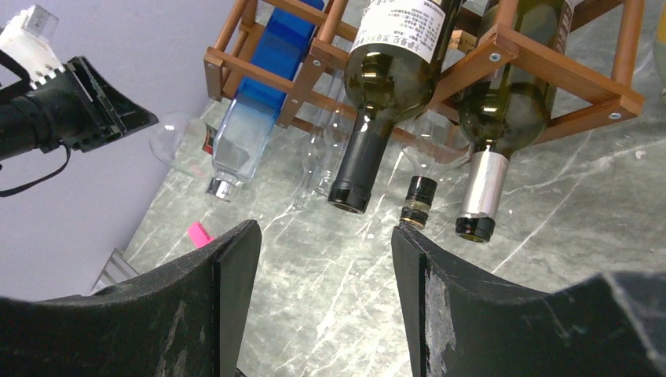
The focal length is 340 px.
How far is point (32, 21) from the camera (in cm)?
36.9
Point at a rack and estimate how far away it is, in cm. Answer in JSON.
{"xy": [505, 46], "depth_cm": 22.5}
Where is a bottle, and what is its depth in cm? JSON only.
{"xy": [398, 47], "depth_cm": 24.1}
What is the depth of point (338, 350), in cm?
43.5
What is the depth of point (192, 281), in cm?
8.3
